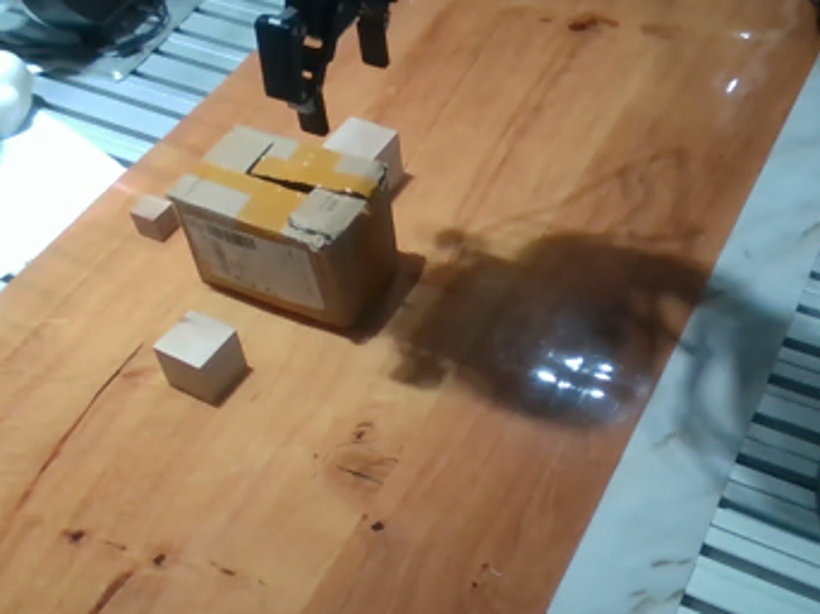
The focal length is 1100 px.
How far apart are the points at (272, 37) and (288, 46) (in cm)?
1.4
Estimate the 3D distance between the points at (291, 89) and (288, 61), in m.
0.02
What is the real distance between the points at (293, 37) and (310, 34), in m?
0.04
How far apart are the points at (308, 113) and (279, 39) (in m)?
0.07
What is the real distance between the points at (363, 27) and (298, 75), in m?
0.12
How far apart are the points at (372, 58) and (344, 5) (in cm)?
10.3
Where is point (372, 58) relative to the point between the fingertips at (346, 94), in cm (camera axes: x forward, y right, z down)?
2.2, 1.8, -3.3
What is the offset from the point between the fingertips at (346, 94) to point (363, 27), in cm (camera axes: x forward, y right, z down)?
0.3, 1.2, -5.2
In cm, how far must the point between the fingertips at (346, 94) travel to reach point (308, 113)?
6.1
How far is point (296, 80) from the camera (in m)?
0.75
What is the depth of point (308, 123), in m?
0.79
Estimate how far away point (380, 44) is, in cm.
84.5
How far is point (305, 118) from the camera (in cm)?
79.1
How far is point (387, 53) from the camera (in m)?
0.85
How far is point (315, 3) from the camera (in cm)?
74.1
